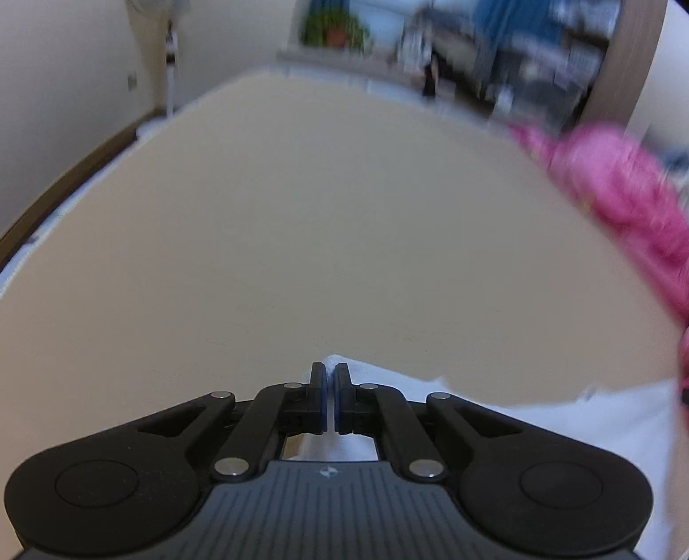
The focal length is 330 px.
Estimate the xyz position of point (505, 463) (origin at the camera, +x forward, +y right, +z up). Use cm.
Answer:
(5.8, 3.6, -3.9)

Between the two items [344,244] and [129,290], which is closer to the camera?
[129,290]

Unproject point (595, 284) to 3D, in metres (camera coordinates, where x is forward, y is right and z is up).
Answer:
(0.543, 0.523, -0.006)

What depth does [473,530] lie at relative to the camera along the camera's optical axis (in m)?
0.041

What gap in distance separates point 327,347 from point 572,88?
2.340 m

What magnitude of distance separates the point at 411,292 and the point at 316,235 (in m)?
0.135

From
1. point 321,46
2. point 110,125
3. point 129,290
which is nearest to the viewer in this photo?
point 129,290

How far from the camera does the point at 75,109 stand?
95.3 cm

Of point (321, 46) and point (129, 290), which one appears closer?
point (129, 290)

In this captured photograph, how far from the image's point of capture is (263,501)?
0.161 feet

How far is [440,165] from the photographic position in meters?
0.713

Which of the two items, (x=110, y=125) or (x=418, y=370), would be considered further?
(x=110, y=125)

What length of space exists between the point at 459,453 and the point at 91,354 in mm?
289

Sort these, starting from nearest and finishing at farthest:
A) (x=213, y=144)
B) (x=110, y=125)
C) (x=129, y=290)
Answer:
(x=129, y=290), (x=213, y=144), (x=110, y=125)

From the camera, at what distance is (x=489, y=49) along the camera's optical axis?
1.674m

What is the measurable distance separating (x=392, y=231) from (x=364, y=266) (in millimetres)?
97

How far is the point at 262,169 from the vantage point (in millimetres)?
499

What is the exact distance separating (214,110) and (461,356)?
2.396ft

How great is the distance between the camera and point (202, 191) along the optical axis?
0.420m

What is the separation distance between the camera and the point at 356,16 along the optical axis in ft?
5.735

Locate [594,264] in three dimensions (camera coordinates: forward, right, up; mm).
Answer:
(610, 583, 38)

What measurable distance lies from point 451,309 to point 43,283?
0.463 m

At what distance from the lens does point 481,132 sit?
1.185m
